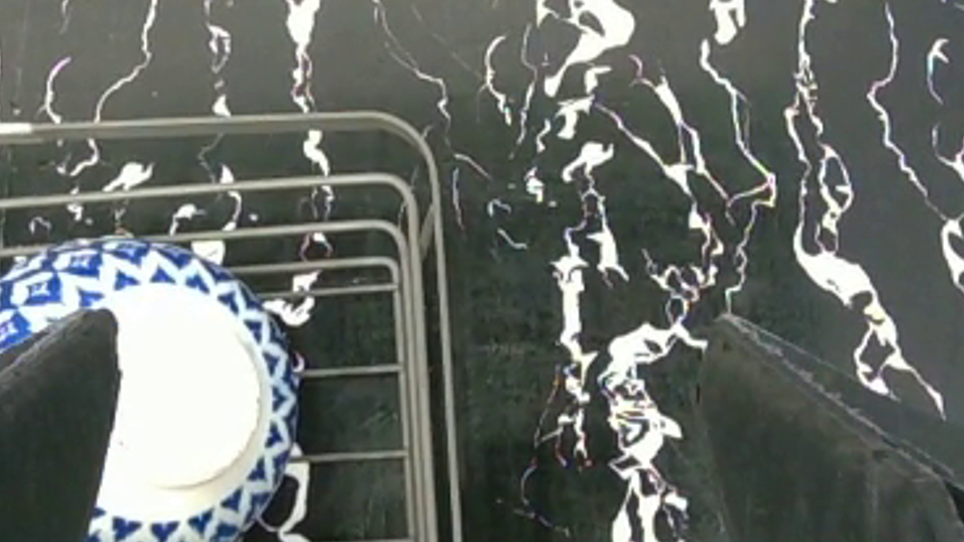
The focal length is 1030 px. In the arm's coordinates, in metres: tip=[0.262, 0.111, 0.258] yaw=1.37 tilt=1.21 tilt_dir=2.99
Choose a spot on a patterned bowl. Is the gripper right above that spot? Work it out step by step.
Patterned bowl: pixel (208, 378)
Where the gripper would land: (489, 476)
Error right in the image ≈ -0.076 m
Error up in the image ≈ 0.021 m
Image right, in the arm's axes = (cos(yaw), sin(yaw)) = (cos(1.37), sin(1.37)) = (0.199, 0.980)
Image up, in the arm's axes = (-sin(yaw), cos(yaw)) = (-0.980, 0.199)
Move = error right × image right + error up × image up = -0.076 × (0.199, 0.980) + 0.021 × (-0.980, 0.199) = (-0.036, -0.070) m
Target = tip + move = (0.262, 0.111) + (-0.036, -0.070) = (0.226, 0.041) m
Distance to move = √((-0.036)² + (-0.070)²) = 0.079 m
Lined up (within 0.02 m)? 0.079 ≥ 0.02, so no
